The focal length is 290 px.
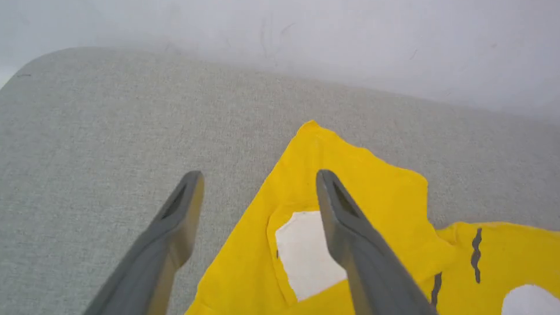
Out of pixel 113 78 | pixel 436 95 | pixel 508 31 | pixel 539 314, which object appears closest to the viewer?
pixel 539 314

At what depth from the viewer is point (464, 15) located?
17.50 inches

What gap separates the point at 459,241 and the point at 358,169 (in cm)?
10.7

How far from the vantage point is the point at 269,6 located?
0.444m

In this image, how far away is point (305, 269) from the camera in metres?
0.224

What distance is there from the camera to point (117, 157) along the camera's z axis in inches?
9.96

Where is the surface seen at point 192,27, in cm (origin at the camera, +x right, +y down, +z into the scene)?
(-15.5, -22.8, 47.8)

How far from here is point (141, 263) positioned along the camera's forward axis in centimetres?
6.6

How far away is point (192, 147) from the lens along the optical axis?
273mm

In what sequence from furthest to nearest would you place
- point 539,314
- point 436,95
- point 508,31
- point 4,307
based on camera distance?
point 436,95 > point 508,31 > point 539,314 > point 4,307

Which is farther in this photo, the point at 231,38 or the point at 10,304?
the point at 231,38

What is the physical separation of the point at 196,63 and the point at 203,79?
40 mm

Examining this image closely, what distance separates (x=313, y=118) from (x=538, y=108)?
0.594 metres

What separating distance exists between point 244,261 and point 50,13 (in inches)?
21.63

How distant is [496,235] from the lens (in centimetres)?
26.5

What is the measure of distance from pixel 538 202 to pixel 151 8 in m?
0.599

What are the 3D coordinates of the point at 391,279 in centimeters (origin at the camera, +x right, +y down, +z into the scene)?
(2.4, 2.7, 6.4)

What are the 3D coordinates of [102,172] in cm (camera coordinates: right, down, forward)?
(-15.4, 1.4, 24.2)

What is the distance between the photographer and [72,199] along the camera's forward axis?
0.735ft

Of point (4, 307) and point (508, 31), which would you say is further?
point (508, 31)

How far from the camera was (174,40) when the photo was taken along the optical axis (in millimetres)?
503

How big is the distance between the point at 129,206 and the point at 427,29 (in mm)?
510

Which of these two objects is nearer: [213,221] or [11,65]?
[213,221]
